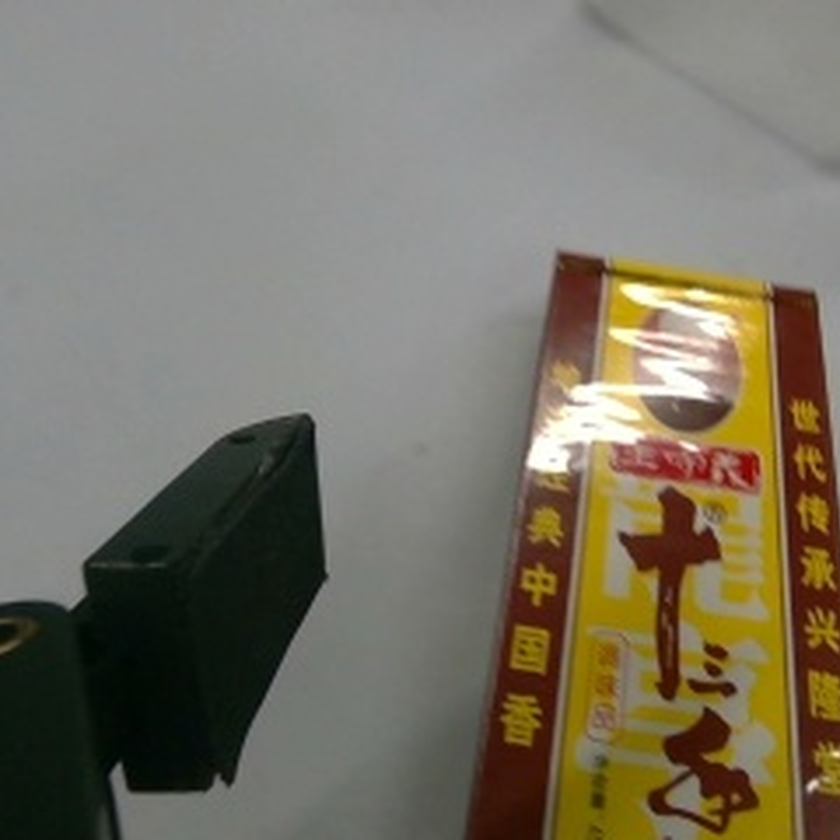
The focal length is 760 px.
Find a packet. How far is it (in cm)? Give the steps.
Pixel: (687, 579)
Edges: (516, 546), (838, 546)
Apparent size = 838 − 516 = 322 px
True size ≈ 5.7 cm
Distance = focal length × true size ÷ apparent size = 760 × 5.7 ÷ 322 = 13.5 cm
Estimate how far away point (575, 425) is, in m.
0.14
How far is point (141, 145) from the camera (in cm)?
21.2
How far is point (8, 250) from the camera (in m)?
0.19
